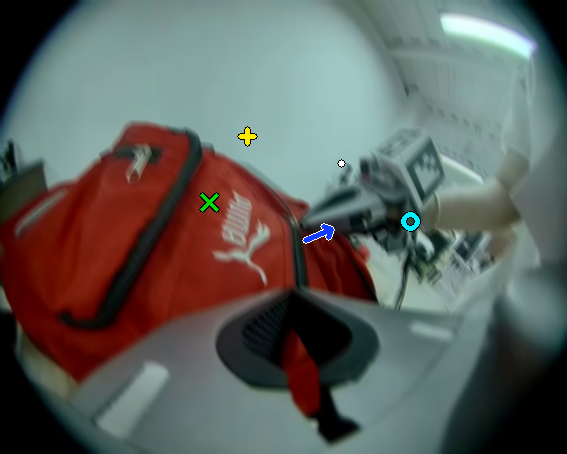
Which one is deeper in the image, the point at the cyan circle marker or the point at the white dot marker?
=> The point at the white dot marker
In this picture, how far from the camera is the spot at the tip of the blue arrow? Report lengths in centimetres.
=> 14.9 cm
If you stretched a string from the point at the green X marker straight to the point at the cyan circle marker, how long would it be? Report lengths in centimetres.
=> 21.1 cm
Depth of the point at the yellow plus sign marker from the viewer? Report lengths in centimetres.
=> 75.4 cm
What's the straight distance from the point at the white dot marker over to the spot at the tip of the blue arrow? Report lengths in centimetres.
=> 153.9 cm
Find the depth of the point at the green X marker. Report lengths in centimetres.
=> 11.1 cm
